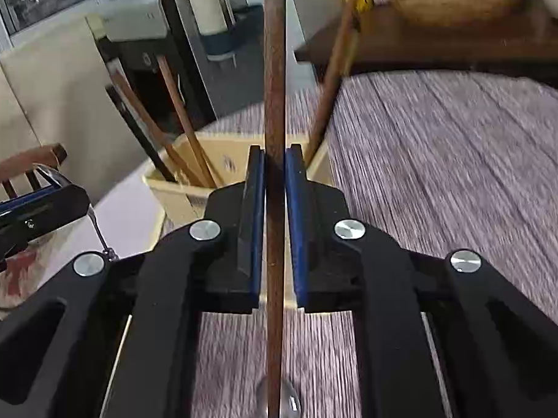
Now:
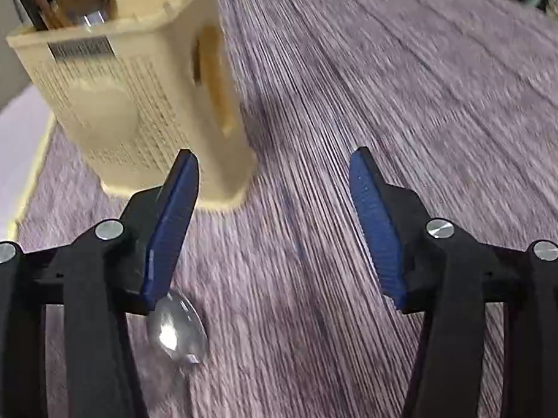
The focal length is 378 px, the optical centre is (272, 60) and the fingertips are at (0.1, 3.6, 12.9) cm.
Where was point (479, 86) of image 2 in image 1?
[543, 203]
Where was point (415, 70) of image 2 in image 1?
[490, 187]
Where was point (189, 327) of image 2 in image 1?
[289, 404]
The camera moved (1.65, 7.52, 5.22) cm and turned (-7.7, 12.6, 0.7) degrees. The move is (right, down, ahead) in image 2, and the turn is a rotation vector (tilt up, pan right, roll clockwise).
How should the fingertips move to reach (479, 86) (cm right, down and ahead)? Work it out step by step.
In image 1: (543, 203)
Lens distortion: too large to triangulate
Estimated depth ~ 30.9 cm
Right of the camera ~ 19.0 cm
Down from the camera ~ 2.4 cm
From the fingertips = (right, down, depth) - fingertips = (19.0, 2.4, 30.9) - (0.1, 3.6, 12.9) = (18.9, -1.2, 18.0) cm
Between the fingers? no
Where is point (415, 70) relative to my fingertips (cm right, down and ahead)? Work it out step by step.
In image 1: (490, 187)
Lens distortion: too large to triangulate
Estimated depth ~ 35.3 cm
Right of the camera ~ 14.1 cm
Down from the camera ~ 1.0 cm
From the fingertips = (right, down, depth) - fingertips = (14.1, 1.0, 35.3) - (0.1, 3.6, 12.9) = (14.0, -2.6, 22.4) cm
Between the fingers? no
